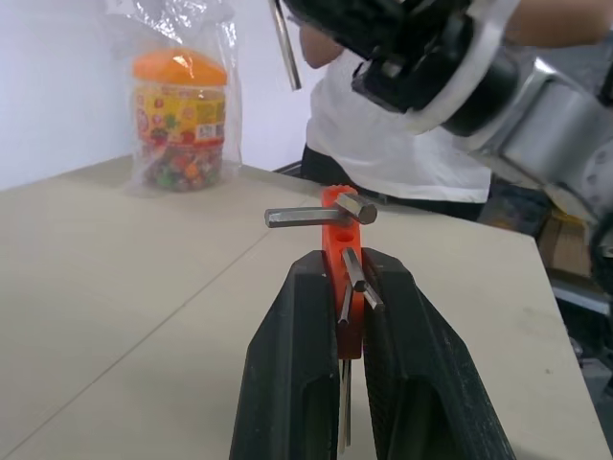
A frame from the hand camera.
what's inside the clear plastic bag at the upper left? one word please jar
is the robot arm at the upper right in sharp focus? no, it's a bit blurry
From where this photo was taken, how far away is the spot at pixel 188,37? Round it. 23 in
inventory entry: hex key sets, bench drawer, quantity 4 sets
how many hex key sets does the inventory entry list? the entry lists 4 sets.
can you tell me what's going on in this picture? a dark two-fingered gripper holds an orange holder with metal hex keys over a light tabletop, with another robot arm, a bagged jar and a person in a white top behind it.
